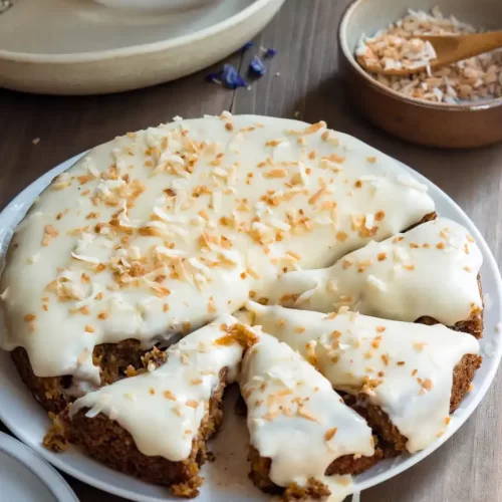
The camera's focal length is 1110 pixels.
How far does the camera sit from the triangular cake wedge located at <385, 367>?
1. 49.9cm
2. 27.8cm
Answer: 1
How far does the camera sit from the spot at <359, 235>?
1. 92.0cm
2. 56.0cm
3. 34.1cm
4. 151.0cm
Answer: 2
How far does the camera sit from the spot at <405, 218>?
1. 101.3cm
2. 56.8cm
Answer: 2
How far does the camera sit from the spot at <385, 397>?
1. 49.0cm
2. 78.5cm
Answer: 1
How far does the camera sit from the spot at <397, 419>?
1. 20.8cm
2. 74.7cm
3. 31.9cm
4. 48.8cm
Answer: 4
